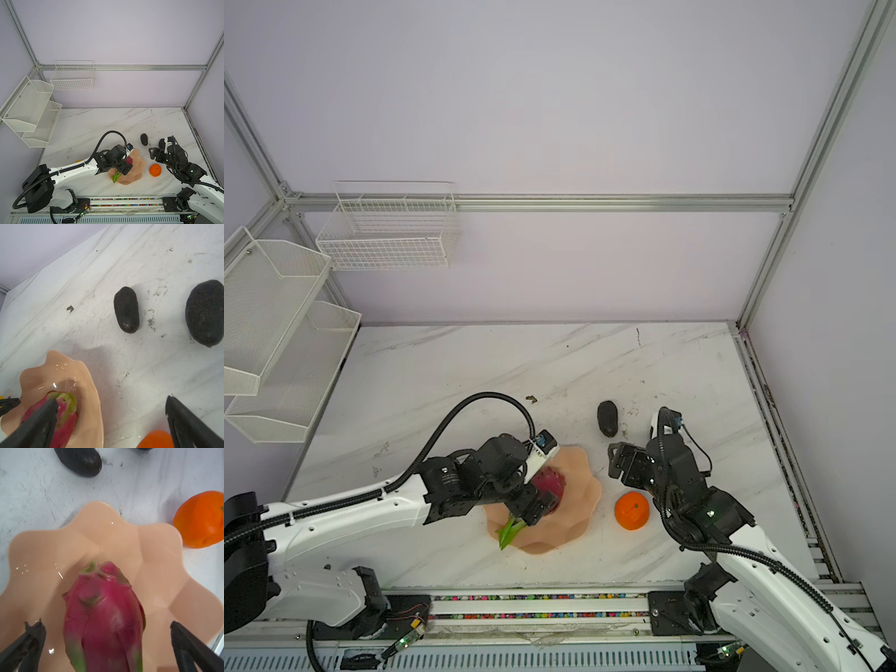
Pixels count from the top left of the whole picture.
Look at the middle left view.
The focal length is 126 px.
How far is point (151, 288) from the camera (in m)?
0.276
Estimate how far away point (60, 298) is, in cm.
43.5
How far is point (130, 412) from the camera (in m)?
0.217
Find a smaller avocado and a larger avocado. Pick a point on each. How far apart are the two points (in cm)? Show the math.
Smaller avocado: at (126, 309), depth ≈ 23.8 cm
Larger avocado: at (207, 312), depth ≈ 17.1 cm
Offset in the image plane ≈ 10.3 cm
Depth offset = 23.8 - 17.1 = 6.7 cm
Straight-line distance = √(offset in the image plane² + depth offset²) = √(10.3² + 6.7²) = 12.3 cm
